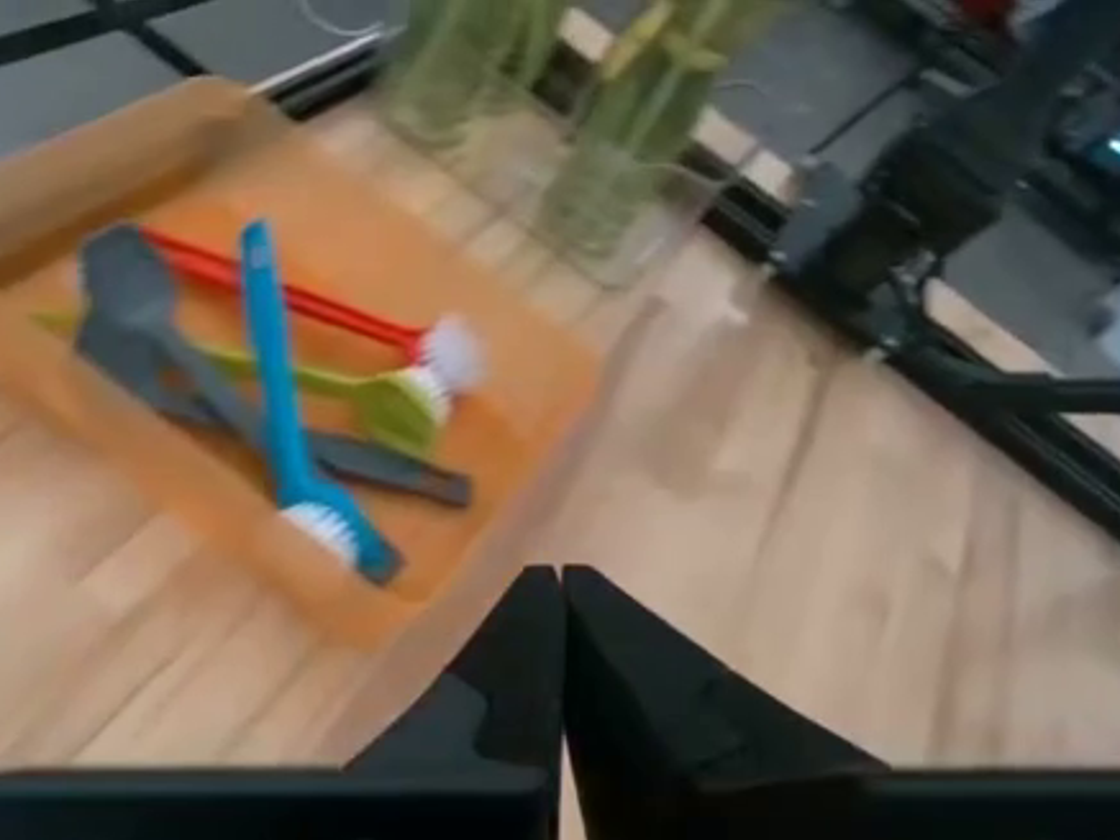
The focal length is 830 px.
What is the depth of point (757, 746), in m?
0.062
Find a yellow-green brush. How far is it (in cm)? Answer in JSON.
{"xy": [398, 398], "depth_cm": 39.9}
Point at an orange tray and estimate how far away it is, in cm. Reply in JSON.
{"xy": [193, 162], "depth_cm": 45.0}
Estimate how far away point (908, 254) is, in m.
0.613
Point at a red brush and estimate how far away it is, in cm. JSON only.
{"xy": [439, 347], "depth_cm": 42.0}
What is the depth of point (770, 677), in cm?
44.0
